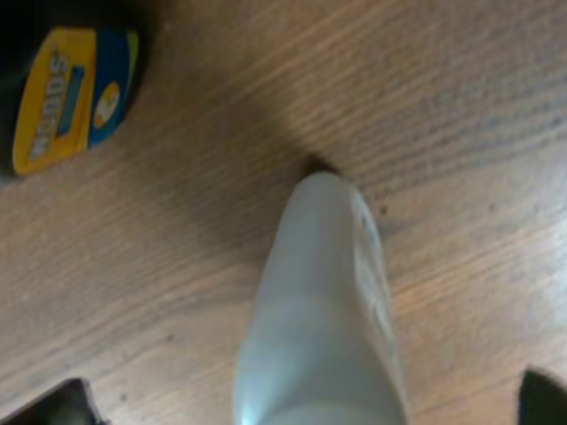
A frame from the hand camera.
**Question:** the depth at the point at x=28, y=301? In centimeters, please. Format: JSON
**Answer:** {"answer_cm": 20.1}

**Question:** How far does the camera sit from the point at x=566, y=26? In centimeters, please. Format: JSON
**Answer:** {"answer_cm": 14.4}

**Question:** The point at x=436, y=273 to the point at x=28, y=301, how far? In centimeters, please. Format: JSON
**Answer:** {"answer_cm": 16.0}

